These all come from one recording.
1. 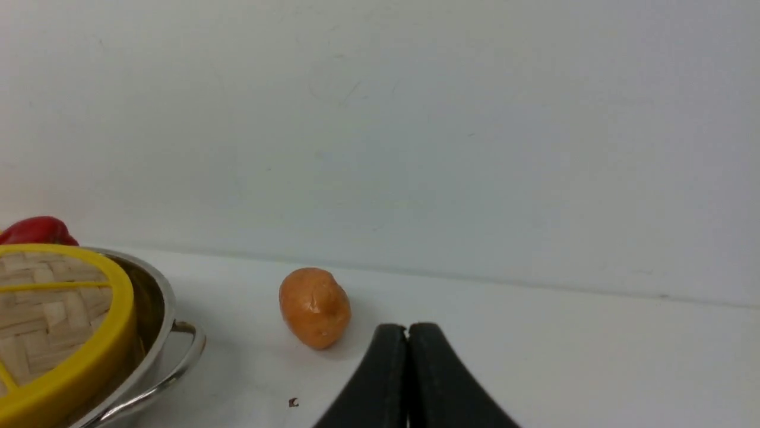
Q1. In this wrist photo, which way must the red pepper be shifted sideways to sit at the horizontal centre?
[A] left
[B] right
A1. [B] right

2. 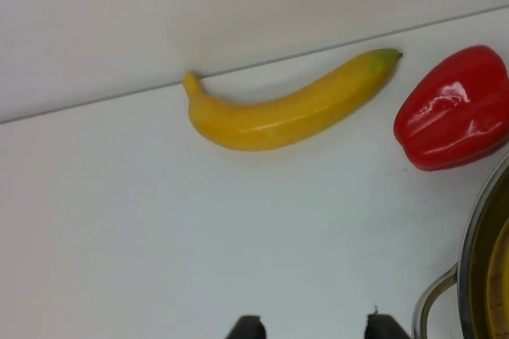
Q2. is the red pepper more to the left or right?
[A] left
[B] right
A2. [B] right

